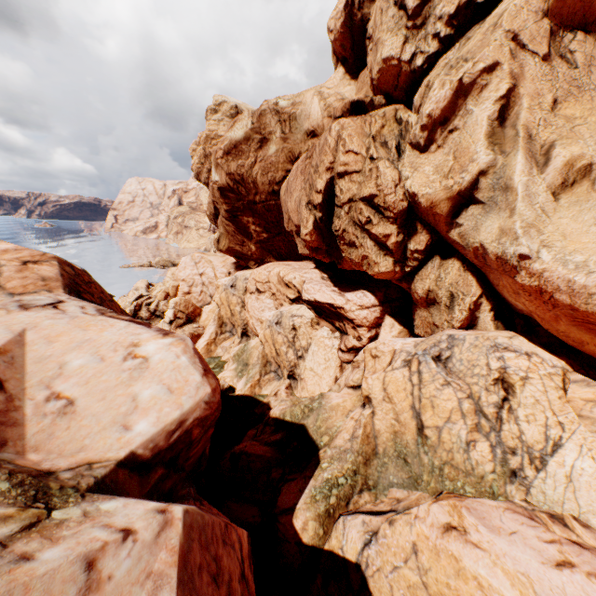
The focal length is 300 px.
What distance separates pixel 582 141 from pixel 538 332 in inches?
276

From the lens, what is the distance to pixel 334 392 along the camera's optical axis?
16.9 metres

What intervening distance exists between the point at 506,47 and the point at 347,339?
16.5 metres

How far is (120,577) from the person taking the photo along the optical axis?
394cm

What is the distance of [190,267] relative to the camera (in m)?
41.1

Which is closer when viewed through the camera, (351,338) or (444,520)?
(444,520)

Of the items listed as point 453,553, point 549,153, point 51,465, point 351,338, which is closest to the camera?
point 51,465

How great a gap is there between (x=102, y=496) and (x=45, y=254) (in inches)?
446

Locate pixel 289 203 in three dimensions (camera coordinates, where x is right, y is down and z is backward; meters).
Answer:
(-0.63, -6.76, -21.31)

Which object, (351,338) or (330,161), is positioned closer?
(330,161)

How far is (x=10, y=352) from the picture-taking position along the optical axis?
25.5 ft

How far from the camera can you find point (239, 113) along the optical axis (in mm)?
70938

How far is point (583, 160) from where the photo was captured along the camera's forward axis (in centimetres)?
965

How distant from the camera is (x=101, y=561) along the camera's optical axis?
3.94 meters

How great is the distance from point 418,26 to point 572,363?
16.9 meters

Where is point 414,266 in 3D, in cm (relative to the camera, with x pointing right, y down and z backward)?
(610, -163, -1555)

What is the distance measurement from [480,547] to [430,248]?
11.7m

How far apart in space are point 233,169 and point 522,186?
888 inches

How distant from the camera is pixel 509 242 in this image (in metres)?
9.63

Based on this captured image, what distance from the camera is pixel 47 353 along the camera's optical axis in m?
8.31

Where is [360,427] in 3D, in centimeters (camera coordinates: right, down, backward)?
(284, 587, -1347)

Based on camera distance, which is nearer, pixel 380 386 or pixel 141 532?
pixel 141 532

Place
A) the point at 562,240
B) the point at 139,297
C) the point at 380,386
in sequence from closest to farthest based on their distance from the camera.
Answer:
the point at 562,240 → the point at 380,386 → the point at 139,297
